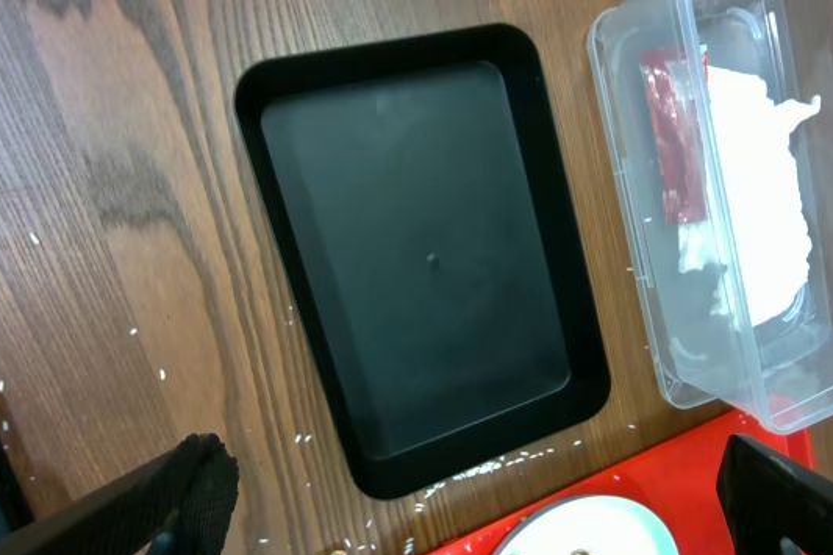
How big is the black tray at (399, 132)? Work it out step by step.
Physical span ≈ 28.7 cm
Opposite edges: (374, 45), (501, 454)
Apparent span = √((501 − 374)² + (454 − 45)²) = 428 px
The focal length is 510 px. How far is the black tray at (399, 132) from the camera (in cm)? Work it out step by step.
Depth = focal length × physical span / apparent span = 510 × 28.7 / 428 = 34.2 cm
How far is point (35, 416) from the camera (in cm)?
28.8
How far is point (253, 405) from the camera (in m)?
0.33
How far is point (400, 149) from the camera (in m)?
0.34
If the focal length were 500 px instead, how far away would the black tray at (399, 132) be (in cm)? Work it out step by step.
Depth = focal length × physical span / apparent span = 500 × 28.7 / 428 = 33.5 cm
